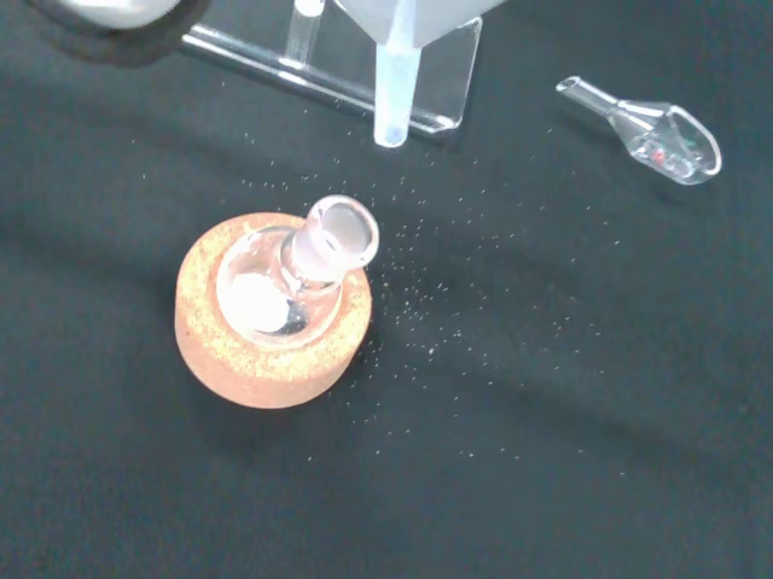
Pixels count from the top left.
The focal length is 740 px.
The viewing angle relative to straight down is 33°.
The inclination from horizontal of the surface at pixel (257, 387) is 86°.
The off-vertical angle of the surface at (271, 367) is 84°.
